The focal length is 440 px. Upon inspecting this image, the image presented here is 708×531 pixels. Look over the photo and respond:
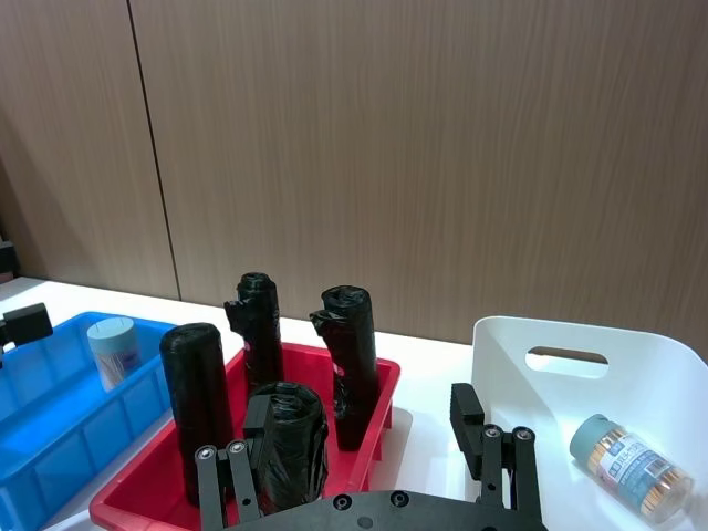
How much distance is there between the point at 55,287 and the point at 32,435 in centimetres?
43.9

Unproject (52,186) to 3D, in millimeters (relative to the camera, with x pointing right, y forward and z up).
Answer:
(-520, 749, 139)

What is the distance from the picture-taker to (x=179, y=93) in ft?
2.035

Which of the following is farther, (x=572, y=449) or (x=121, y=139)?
(x=121, y=139)

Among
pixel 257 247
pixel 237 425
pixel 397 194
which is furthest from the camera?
pixel 257 247

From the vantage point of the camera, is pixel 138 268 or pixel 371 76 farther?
pixel 138 268

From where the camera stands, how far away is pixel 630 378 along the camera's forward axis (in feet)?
1.415

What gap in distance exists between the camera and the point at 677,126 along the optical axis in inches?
17.92

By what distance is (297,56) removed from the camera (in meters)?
0.553

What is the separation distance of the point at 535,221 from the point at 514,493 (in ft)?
1.529

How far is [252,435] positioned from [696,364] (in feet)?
1.349

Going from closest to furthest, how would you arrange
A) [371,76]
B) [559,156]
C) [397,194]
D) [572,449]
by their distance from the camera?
[572,449]
[559,156]
[371,76]
[397,194]

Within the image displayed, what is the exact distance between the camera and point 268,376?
458 mm

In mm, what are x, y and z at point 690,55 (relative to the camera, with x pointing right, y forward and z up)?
(338, 431, 210)

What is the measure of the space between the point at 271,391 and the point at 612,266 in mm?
454

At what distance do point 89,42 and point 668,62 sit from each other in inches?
29.11

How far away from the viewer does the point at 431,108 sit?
526mm

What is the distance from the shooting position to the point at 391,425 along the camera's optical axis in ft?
1.515

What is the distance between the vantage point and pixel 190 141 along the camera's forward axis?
2.108 ft

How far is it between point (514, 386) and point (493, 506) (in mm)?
386

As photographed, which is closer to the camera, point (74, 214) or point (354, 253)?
point (354, 253)

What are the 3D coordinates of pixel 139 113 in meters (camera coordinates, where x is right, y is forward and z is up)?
(-0.318, 0.648, 0.229)

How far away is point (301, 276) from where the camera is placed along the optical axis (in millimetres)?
667
